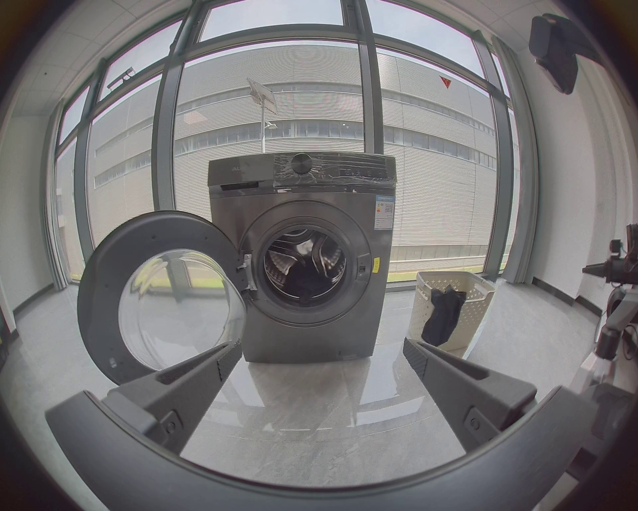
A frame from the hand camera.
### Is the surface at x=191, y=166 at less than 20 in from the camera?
No.

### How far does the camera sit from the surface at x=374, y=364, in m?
Looks like 0.690 m.

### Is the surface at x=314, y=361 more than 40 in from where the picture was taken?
No.

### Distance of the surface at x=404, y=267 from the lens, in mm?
Estimated at 1335 mm.

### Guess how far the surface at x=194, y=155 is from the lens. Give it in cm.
96.1 cm from the camera.

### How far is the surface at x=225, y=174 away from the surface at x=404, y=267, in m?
It's about 1.372 m.

